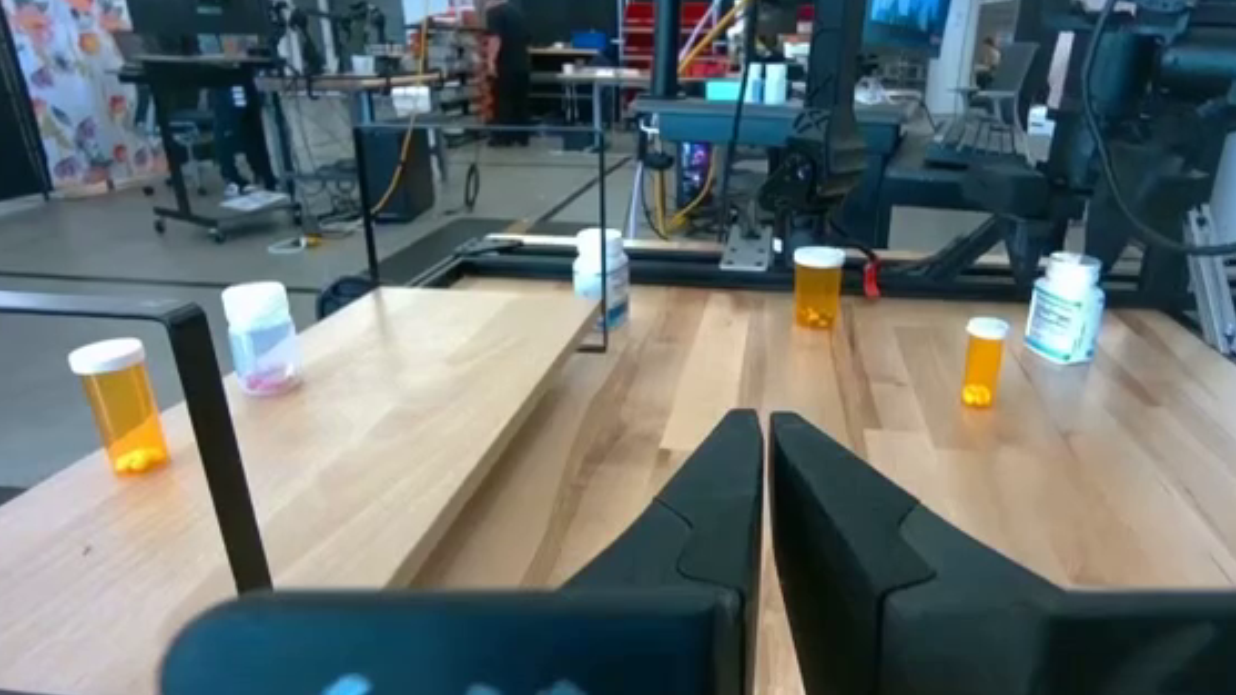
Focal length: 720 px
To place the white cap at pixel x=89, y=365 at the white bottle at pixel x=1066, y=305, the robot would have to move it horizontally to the right in the image.
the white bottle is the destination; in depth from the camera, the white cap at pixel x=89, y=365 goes farther
